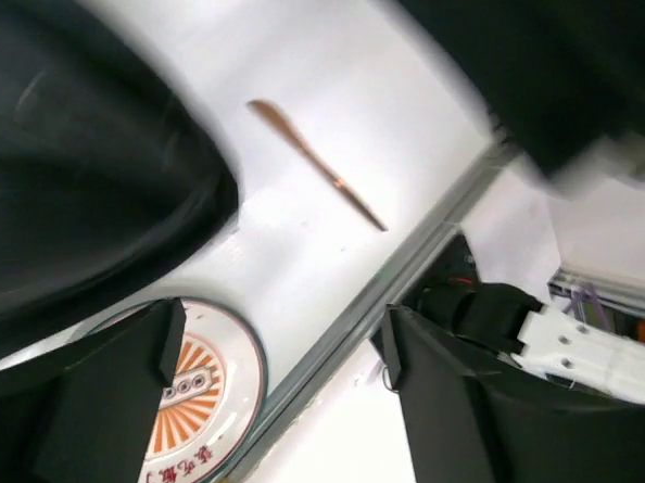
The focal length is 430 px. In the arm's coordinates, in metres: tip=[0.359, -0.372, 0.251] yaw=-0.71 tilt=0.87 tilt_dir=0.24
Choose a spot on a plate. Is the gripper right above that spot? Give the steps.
Plate: at (212, 404)
Spot straight below the gripper: (127, 234)
Offset right in the image ≈ 0.067 m
Offset up in the image ≈ -0.172 m
Image right, in the arm's axes = (cos(yaw), sin(yaw)) = (cos(-0.71), sin(-0.71)) = (0.758, -0.652)
Image up, in the arm's axes = (-sin(yaw), cos(yaw)) = (0.652, 0.758)
Move = offset right × image right + offset up × image up = 0.067 × (0.758, -0.652) + (-0.172) × (0.652, 0.758) = (-0.061, -0.174) m
Goal = tip + move = (0.359, -0.372) + (-0.061, -0.174) = (0.298, -0.546) m
Length of the move = √((-0.061)² + (-0.174)²) = 0.184 m
Lined up (within 0.02 m)? 0.184 ≥ 0.02, so no
